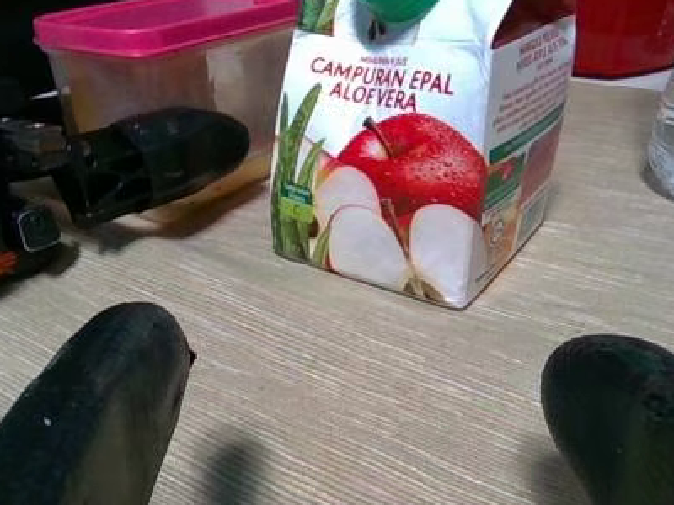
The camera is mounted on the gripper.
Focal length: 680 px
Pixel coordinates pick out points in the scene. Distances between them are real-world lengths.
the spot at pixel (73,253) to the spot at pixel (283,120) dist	3.4 in
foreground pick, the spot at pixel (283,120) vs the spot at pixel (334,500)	the spot at pixel (334,500)
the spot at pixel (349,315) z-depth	7.4 in
